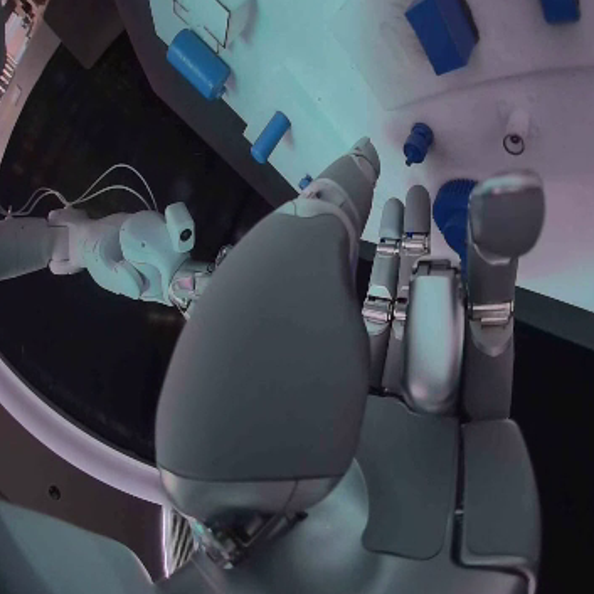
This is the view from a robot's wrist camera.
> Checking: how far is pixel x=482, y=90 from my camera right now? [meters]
Maybe 0.061 m.
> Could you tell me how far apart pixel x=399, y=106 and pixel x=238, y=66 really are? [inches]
Roughly 6.4 in.
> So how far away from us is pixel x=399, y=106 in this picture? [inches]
3.9 in, roughly.
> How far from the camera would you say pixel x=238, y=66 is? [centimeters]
Close to 17.0 cm.
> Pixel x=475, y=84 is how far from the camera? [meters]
0.062 m.
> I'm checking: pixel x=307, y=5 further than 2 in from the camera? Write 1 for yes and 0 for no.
1
